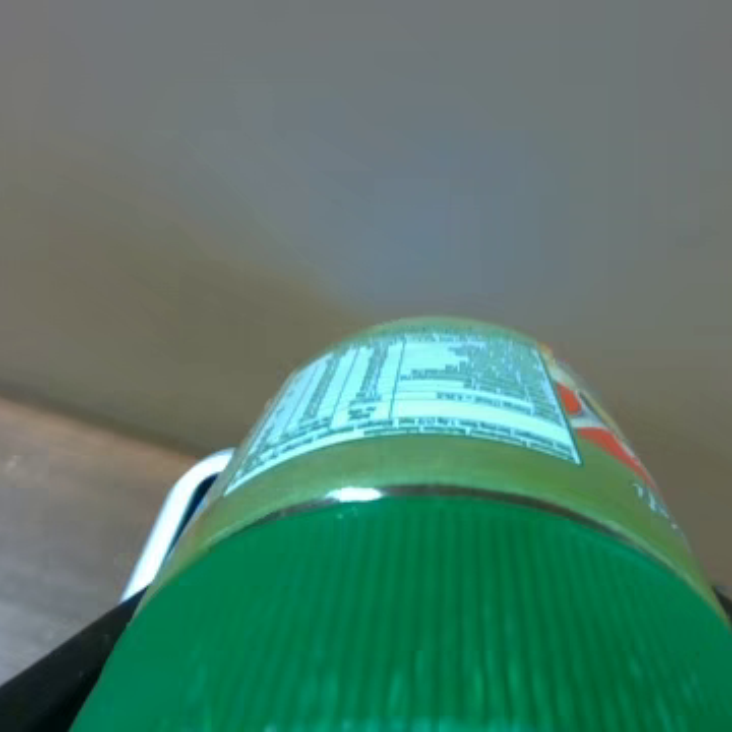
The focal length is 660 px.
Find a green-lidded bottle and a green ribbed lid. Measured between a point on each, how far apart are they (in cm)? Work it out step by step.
Green-lidded bottle: at (432, 576), depth ≈ 5.8 cm
Green ribbed lid: at (391, 613), depth ≈ 5.5 cm
Difference in the image plane ≈ 0.4 cm
Depth difference = 5.8 − 5.5 = 0.3 cm
Distance = √(difference in the image plane² + depth difference²) = √(0.4² + 0.3²) = 0.5 cm
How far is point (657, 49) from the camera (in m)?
0.179
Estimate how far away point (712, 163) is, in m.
0.197
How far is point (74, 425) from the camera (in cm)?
35.3
